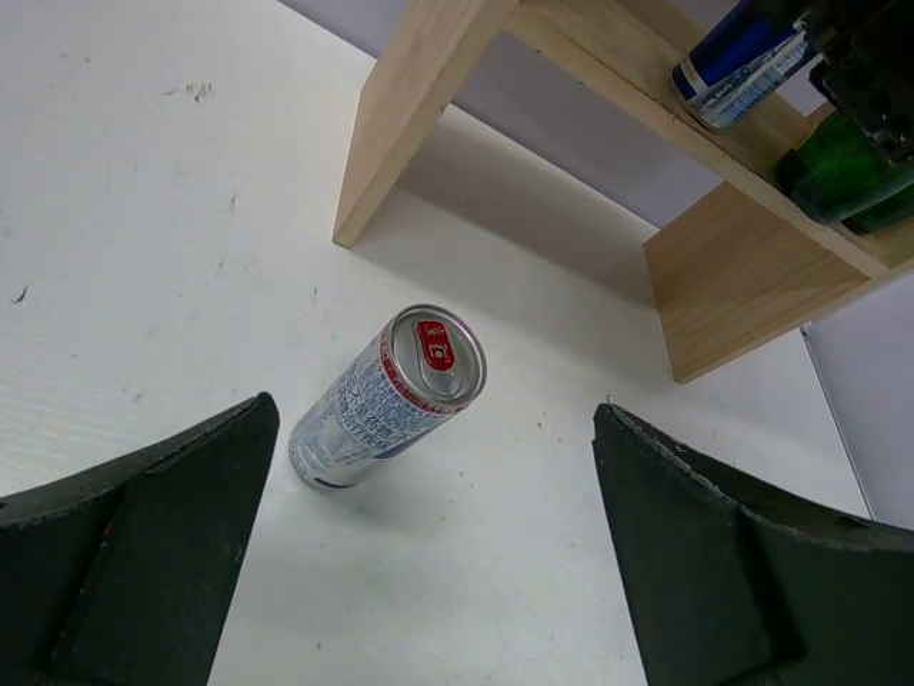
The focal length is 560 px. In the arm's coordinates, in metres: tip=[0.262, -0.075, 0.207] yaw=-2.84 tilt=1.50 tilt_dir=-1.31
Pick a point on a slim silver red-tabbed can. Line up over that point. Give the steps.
Slim silver red-tabbed can: pixel (417, 375)
Spot straight below the gripper: (236, 563)
Gap right in the image: about 0.029 m
Gap up in the image: about 0.056 m
Image right, in the arm's axes = (cos(yaw), sin(yaw)) = (cos(-2.84), sin(-2.84)) = (-0.955, -0.297)
Image up, in the arm's axes = (-sin(yaw), cos(yaw)) = (0.297, -0.955)
Move = gap right * image right + gap up * image up = 0.029 * (-0.955, -0.297) + 0.056 * (0.297, -0.955) = (-0.011, -0.062) m
New position = tip + move = (0.262, -0.075) + (-0.011, -0.062) = (0.251, -0.137) m
Length of the move = sqrt((-0.011)^2 + (-0.062)^2) = 0.063 m
Lined up before moving (within 0.02 m)? 0.063 >= 0.02, so no
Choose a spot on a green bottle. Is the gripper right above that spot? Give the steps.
Green bottle: pixel (836, 175)
Spot straight below the gripper: (236, 563)
Gap right in the image: about 0.263 m
Gap up in the image: about 0.230 m
Image right, in the arm's axes = (cos(yaw), sin(yaw)) = (cos(-2.84), sin(-2.84)) = (-0.955, -0.297)
Image up, in the arm's axes = (-sin(yaw), cos(yaw)) = (0.297, -0.955)
Move = gap right * image right + gap up * image up = 0.263 * (-0.955, -0.297) + 0.230 * (0.297, -0.955) = (-0.183, -0.298) m
New position = tip + move = (0.262, -0.075) + (-0.183, -0.298) = (0.079, -0.373) m
Length of the move = sqrt((-0.183)^2 + (-0.298)^2) = 0.350 m
Lined up (within 0.02 m)? 0.350 >= 0.02, so no
